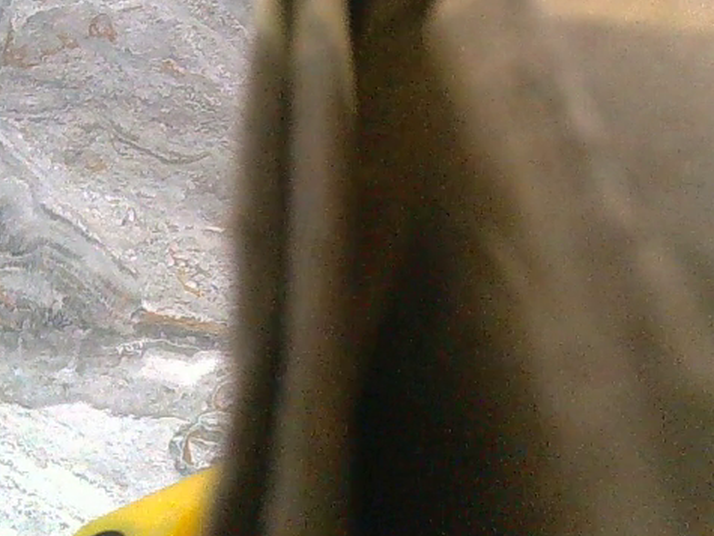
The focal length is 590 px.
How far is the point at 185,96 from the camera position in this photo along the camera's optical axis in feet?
0.955

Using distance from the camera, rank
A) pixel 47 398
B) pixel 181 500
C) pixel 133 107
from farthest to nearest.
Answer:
pixel 133 107
pixel 47 398
pixel 181 500

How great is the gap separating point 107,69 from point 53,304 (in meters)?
0.121

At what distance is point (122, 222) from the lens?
0.912ft

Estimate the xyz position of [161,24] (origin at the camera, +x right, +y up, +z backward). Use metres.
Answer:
(-0.102, 0.127, -0.295)

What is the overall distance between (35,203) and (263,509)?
0.842 feet

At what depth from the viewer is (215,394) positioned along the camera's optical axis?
27.2 cm

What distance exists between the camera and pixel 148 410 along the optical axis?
26.7cm

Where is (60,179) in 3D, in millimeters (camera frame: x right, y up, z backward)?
(-145, 43, -277)

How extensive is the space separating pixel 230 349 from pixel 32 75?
171mm

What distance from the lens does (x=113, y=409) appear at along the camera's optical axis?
0.870 feet

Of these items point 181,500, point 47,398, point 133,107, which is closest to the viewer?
point 181,500

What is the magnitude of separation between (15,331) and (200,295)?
0.087 m

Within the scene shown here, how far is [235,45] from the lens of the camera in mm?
298

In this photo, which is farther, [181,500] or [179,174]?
[179,174]

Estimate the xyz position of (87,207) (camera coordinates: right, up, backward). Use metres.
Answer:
(-0.131, 0.029, -0.277)

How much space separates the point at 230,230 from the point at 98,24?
0.130 m

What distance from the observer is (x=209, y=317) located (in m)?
0.277

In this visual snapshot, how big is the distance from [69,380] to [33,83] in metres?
0.150

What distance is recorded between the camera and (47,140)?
279 millimetres

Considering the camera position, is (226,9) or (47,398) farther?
(226,9)

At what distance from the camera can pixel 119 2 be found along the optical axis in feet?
0.966

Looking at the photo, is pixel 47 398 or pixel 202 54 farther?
pixel 202 54
